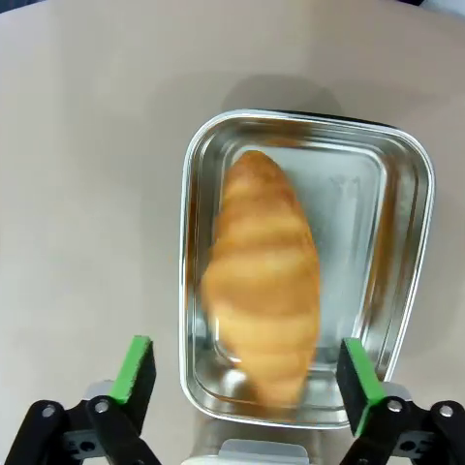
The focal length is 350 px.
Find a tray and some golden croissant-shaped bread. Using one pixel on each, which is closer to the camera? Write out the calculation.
Tray: at (360, 174), depth ≈ 20.9 cm
Golden croissant-shaped bread: at (260, 286), depth ≈ 15.6 cm
Compare the depths: 15.6 < 20.9
Closer: golden croissant-shaped bread
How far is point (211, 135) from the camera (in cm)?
17.1
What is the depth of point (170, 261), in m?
0.244
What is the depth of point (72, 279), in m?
0.260
